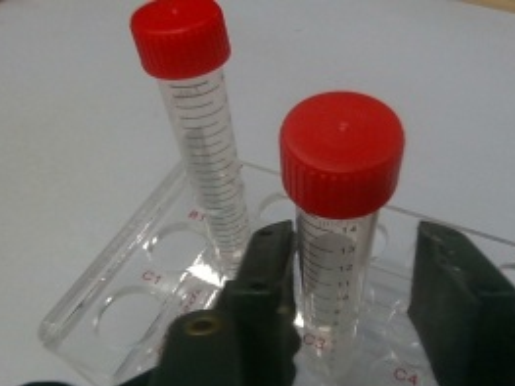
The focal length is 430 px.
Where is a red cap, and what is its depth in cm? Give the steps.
Pixel: (339, 138)
Endpoints: (280, 155), (400, 155)
Size in the image = 400 − 280 = 120 px
Real size ≈ 1.9 cm
Distance from the camera = focal length × real size ÷ size in the image = 430 × 1.9 ÷ 120 = 6.8 cm
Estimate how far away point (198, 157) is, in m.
0.118
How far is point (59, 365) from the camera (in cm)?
17.4
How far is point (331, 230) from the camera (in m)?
0.068
